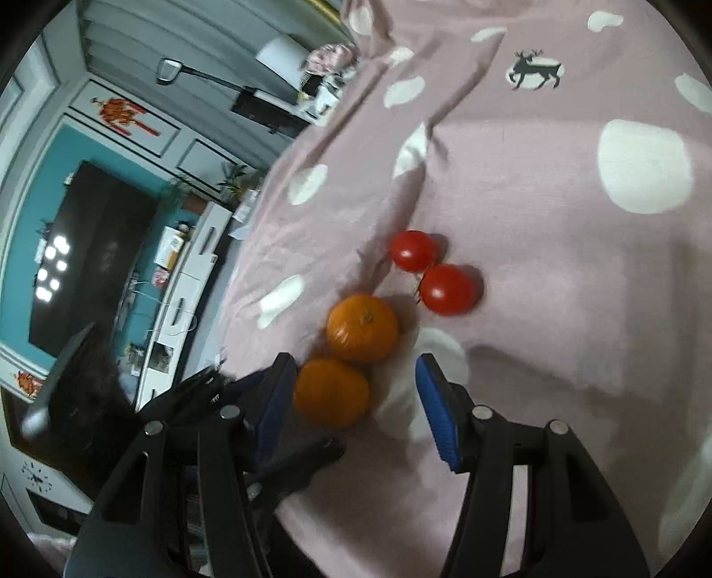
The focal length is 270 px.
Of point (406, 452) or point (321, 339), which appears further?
point (321, 339)

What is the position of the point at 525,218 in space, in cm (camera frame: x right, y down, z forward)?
(10.1, -4.4, 13.9)

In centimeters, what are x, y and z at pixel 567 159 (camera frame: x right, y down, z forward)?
(12.7, -7.9, 11.4)

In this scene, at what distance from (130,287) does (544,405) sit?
8.015ft

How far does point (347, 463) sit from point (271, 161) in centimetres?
231.0

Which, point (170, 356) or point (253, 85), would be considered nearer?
point (253, 85)

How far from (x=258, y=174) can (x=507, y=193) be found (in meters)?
2.43

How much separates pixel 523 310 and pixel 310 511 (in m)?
0.19

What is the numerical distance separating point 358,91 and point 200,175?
2100 millimetres

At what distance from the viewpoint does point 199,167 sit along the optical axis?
1851mm

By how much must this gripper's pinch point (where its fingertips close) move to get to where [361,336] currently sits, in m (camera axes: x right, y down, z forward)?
(0.001, -0.010, 0.025)

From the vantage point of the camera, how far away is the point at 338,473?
14.9 centimetres

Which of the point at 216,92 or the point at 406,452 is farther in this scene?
the point at 216,92

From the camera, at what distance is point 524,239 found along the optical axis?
13.6 cm

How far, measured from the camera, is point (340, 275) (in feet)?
0.63

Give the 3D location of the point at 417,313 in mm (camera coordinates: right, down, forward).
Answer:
(38, 14, 171)

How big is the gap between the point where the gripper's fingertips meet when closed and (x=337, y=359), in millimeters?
41

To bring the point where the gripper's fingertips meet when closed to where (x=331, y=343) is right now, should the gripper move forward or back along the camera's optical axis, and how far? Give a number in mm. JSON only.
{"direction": "forward", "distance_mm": 36}

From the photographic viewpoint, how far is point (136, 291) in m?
1.66

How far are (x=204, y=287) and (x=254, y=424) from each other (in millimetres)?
2114

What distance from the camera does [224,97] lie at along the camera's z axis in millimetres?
1308

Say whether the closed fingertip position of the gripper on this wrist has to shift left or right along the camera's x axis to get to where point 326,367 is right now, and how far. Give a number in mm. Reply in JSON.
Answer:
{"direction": "left", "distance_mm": 20}

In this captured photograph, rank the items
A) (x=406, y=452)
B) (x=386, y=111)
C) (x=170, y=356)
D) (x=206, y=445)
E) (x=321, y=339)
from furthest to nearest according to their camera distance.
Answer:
(x=170, y=356) → (x=386, y=111) → (x=321, y=339) → (x=406, y=452) → (x=206, y=445)

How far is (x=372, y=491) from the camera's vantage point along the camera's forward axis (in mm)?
132

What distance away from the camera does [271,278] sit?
324mm

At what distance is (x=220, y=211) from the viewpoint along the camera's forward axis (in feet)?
6.13

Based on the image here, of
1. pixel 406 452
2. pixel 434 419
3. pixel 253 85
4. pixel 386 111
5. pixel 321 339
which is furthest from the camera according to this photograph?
pixel 253 85
